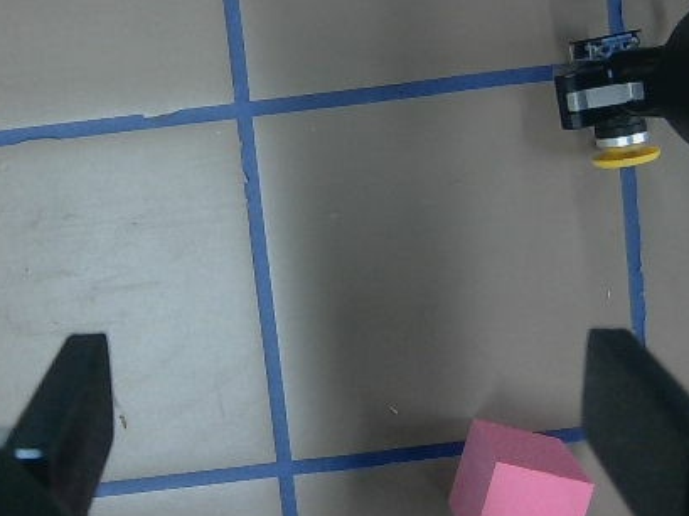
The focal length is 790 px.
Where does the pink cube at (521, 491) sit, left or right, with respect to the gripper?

right

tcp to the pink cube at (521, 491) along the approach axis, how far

10.2 inches

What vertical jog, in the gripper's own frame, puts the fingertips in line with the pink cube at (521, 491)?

down by 8.3 inches

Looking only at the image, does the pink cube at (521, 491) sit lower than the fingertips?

yes

